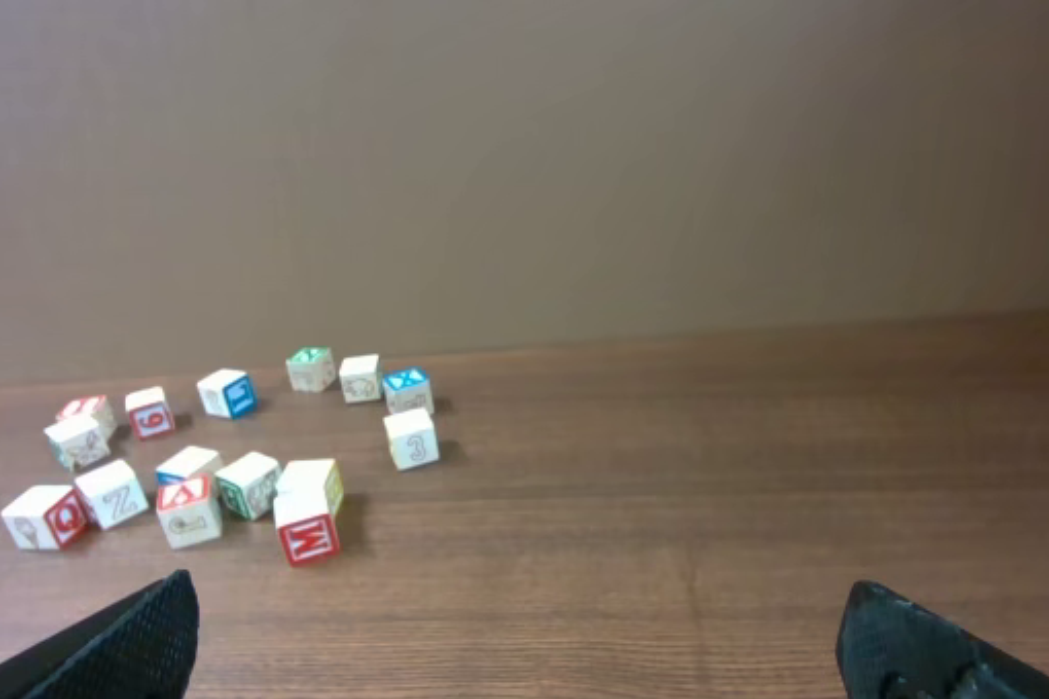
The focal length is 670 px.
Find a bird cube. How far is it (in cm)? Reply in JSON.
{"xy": [188, 496], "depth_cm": 40.8}
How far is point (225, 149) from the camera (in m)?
0.565
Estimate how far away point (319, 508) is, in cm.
38.2
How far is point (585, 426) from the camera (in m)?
0.494
